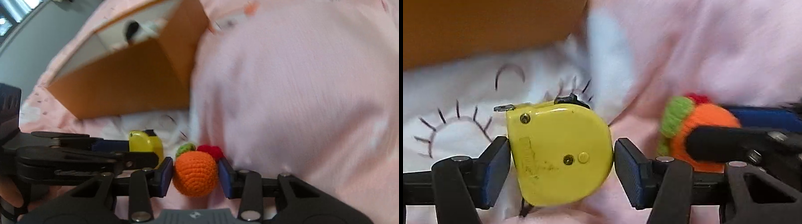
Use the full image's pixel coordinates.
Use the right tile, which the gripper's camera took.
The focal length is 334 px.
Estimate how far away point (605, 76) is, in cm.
22.5
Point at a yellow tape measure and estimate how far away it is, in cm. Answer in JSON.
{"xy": [560, 154], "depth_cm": 14.7}
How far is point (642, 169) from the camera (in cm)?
10.8
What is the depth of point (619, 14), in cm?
21.6
